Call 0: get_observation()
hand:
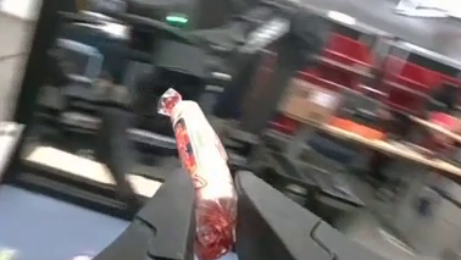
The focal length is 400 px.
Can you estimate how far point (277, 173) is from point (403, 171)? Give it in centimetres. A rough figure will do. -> 236
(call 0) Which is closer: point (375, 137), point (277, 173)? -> point (277, 173)
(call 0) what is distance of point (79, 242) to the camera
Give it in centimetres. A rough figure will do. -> 54
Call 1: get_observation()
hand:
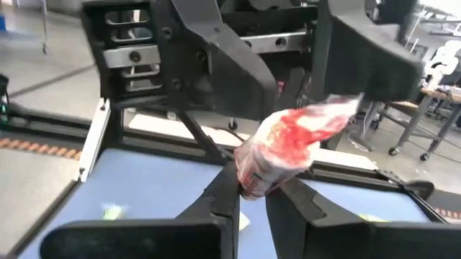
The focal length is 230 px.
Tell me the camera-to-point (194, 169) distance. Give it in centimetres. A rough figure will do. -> 48
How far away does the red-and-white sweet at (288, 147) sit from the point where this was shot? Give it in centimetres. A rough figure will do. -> 6
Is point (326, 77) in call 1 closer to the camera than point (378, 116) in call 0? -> Yep
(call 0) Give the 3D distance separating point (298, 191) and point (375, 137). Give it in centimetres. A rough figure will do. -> 123
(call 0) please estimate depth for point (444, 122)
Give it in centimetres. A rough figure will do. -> 399
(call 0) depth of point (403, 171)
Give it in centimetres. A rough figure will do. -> 425
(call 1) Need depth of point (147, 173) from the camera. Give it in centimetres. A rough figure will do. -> 44
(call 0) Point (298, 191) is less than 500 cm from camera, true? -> Yep
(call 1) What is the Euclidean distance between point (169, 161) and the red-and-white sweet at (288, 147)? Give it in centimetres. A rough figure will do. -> 45
